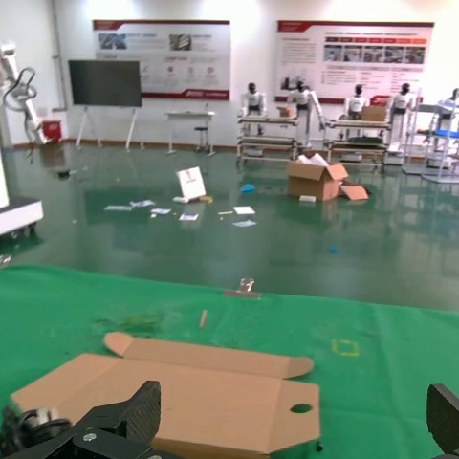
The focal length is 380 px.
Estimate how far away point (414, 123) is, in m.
6.238
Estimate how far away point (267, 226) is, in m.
3.647
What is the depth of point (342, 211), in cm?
418.8
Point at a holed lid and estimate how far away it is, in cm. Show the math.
Pixel: (185, 396)
Edge pixels: (38, 379), (319, 418)
Size in the image = sqrt((319 - 38)**2 + (418 - 379)**2) = 284 px
Real size ~ 32.3 cm
Depth = focal length * real size / size in the image = 380 * 32.3 / 284 = 43.2 cm
